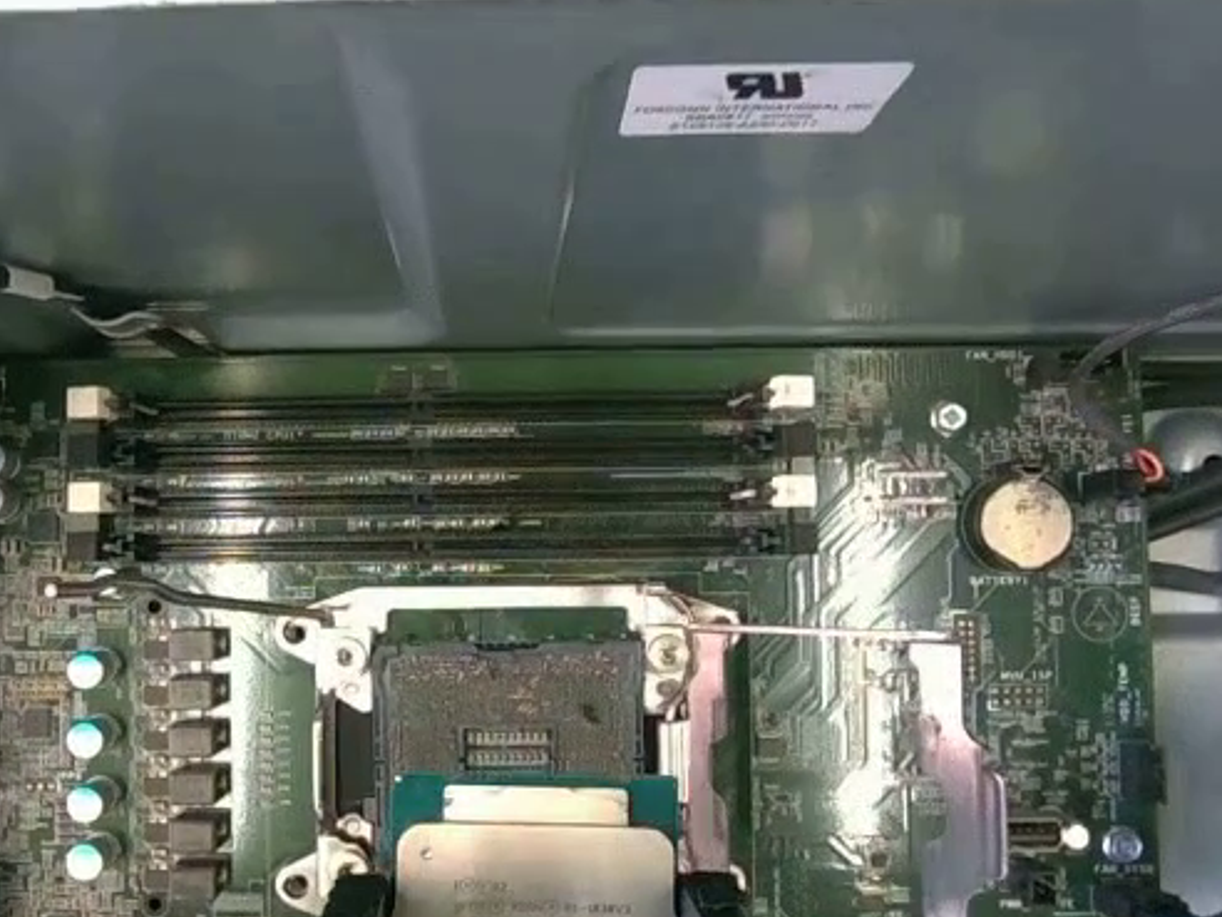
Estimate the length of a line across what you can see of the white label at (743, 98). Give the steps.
True size ≈ 3.0 cm
Edges: (626, 100), (889, 96)
Apparent size = √((889 - 626)² + (100 - 96)²) = 263 px
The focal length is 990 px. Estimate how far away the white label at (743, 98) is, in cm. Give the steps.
Distance from the camera = focal length · true size / apparent size = 990 · 3.0 / 263 = 11.3 cm
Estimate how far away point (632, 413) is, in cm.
21.9
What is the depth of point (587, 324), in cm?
20.9
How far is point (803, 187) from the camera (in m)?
0.137
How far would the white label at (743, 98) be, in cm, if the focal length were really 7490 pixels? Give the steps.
Distance from the camera = focal length · true size / apparent size = 7490 · 3.0 / 263 = 85.4 cm
